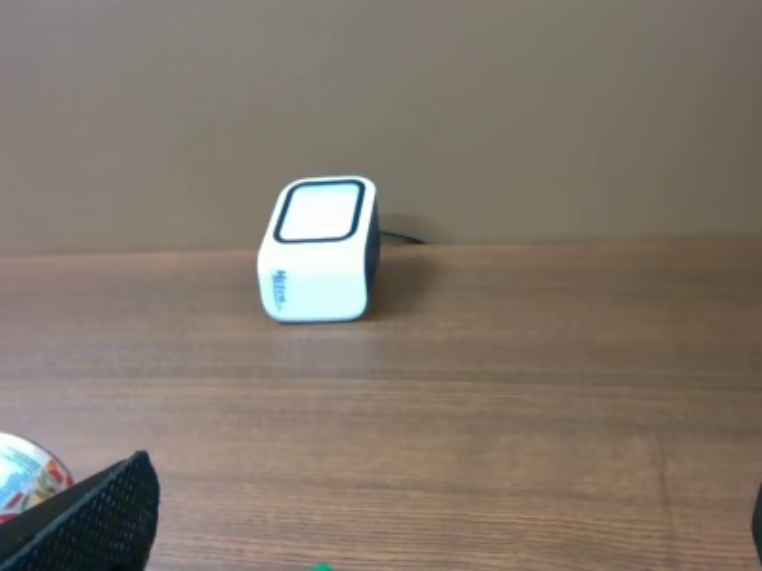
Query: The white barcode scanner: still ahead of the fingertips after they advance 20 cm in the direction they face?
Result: Yes.
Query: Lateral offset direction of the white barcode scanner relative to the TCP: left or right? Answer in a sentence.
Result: I'd say left.
